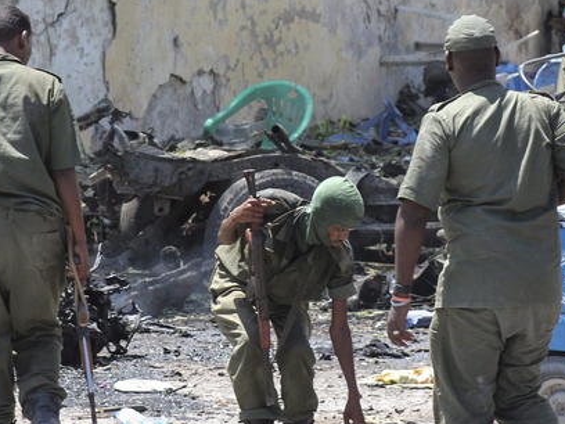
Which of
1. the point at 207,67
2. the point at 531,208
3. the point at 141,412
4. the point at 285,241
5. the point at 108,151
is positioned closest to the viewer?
the point at 531,208

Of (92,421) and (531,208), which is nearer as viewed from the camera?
(531,208)

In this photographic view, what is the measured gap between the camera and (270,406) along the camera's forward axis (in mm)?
11267

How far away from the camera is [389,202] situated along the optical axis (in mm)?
22277

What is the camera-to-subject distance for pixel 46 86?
10770mm

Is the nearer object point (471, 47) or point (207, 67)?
point (471, 47)

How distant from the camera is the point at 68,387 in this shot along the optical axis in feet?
50.2

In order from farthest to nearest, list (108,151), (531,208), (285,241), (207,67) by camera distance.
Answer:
(207,67) > (108,151) > (285,241) > (531,208)

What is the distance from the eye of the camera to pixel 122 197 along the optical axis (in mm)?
21913

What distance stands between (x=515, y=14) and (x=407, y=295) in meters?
28.2

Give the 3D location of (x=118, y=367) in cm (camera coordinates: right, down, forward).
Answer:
(-99, 94, 1658)

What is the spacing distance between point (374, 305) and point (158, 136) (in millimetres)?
7382

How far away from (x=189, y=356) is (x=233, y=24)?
12.8 metres

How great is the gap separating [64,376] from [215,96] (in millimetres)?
13864

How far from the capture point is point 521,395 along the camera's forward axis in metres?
9.86

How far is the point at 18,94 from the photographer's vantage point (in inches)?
419

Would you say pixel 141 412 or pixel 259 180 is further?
pixel 259 180

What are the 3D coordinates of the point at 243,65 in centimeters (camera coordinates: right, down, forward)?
(-43, -160, 3022)

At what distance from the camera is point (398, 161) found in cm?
2493

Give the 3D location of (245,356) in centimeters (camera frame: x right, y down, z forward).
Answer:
(-15, 59, 1117)

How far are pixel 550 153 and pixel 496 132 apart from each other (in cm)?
22

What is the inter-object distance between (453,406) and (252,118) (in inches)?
766

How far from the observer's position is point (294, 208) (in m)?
11.7
